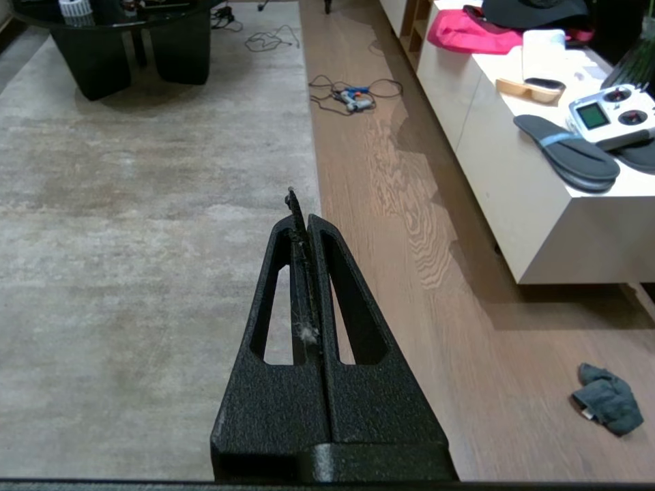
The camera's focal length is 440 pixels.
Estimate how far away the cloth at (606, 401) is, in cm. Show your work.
Actual size ~ 11.3 cm
Endpoints: (594, 421), (621, 378)
Size in pixels = sqrt((621 - 594)**2 + (421 - 378)**2) = 51 px
Distance from the camera = focal length * actual size / size in pixels = 440 * 11.3 / 51 = 97.5 cm
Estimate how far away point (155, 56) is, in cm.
199.3
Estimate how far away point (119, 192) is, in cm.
154.7
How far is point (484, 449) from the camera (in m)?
0.962
